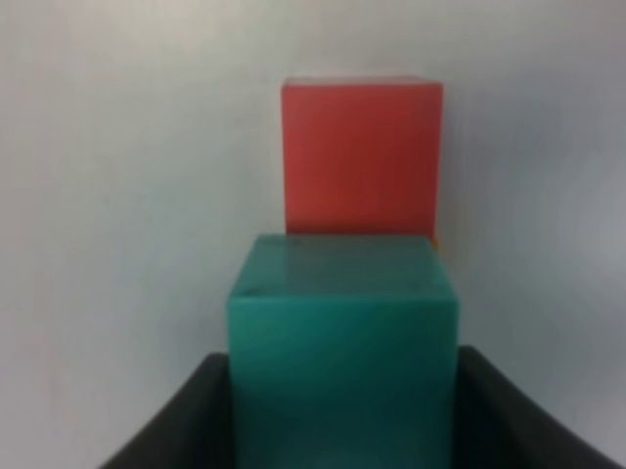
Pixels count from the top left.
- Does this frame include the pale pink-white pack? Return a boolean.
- false
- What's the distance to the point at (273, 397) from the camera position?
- It's roughly 0.107 m from the lens.
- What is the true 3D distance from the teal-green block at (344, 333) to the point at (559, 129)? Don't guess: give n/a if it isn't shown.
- Somewhere around 0.120 m.
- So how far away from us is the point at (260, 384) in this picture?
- Around 0.107 m.
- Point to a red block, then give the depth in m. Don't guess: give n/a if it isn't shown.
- (362, 157), 0.151 m
